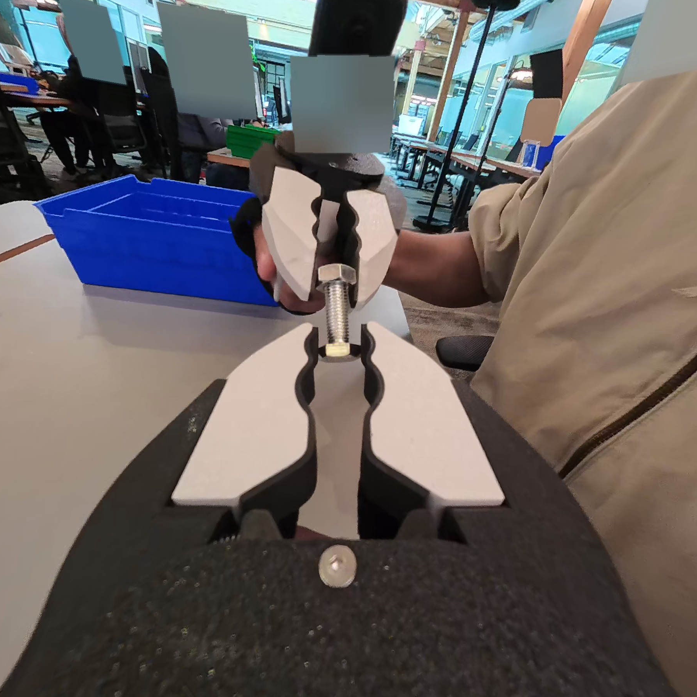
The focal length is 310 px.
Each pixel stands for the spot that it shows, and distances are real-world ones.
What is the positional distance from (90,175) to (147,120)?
32.38 inches

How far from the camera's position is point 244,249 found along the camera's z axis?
24.6cm

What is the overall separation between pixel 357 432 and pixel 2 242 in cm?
62.3

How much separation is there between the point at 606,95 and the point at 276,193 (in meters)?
5.56

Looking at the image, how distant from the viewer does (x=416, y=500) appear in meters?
0.07

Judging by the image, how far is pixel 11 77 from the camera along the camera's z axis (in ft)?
7.34

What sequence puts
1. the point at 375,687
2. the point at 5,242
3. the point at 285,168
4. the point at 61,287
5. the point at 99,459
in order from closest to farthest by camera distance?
the point at 375,687, the point at 285,168, the point at 99,459, the point at 61,287, the point at 5,242

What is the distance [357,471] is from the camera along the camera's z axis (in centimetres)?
25.9

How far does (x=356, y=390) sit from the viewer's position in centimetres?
33.6

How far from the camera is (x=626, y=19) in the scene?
3.34 meters

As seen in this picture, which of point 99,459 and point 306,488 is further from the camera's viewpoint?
point 99,459

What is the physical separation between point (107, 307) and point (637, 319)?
0.53m

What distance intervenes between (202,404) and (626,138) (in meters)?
0.36

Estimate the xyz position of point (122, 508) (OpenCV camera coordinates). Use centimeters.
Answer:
(-4.4, 3.1, 6.0)

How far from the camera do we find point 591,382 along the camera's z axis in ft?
0.83

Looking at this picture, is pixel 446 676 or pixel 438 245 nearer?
pixel 446 676

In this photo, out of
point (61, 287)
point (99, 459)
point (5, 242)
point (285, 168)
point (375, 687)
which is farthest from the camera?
point (5, 242)

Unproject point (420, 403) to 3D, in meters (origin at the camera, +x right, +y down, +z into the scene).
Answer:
(0.020, 0.015, 0.086)

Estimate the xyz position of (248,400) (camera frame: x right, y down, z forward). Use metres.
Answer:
(-0.028, 0.014, 0.086)

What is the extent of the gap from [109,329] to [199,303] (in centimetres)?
10.7

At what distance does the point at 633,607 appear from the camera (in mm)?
204

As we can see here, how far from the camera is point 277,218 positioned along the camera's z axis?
146mm

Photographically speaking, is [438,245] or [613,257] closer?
[613,257]
